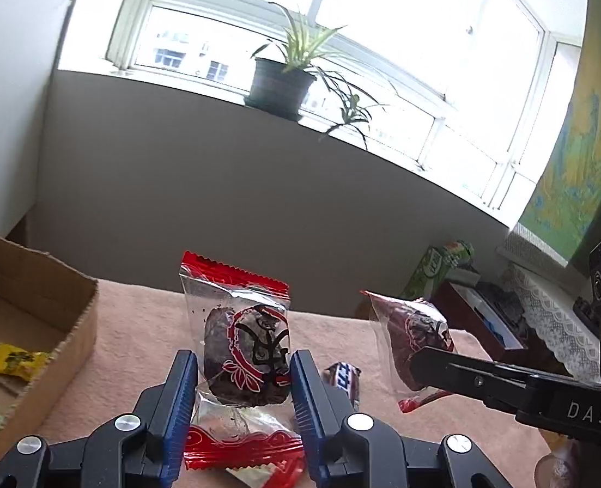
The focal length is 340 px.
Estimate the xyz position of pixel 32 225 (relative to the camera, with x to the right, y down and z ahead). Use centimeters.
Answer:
(-62.5, -5.9, 60.7)

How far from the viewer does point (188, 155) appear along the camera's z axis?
26.57 inches

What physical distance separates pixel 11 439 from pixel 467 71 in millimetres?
2191

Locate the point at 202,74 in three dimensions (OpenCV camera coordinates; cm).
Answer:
(-39.2, -74.2, 127.6)

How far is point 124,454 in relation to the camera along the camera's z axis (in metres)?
0.056

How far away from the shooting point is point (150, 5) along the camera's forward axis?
1.017 m

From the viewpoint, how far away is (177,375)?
87 millimetres

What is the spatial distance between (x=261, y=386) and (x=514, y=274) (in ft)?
4.697

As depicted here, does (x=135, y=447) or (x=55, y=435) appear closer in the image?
(x=135, y=447)

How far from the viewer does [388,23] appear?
54.53 inches

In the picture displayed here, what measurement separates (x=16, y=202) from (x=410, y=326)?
69.9 cm

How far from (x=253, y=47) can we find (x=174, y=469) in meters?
1.537

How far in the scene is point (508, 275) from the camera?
122.0 centimetres

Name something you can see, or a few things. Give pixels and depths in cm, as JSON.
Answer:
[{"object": "yellow sachet", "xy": [18, 359], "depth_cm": 16.6}]

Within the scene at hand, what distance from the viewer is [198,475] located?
17.8 cm

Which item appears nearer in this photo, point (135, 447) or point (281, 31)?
point (135, 447)

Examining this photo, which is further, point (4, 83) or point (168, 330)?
point (4, 83)

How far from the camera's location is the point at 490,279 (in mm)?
1250
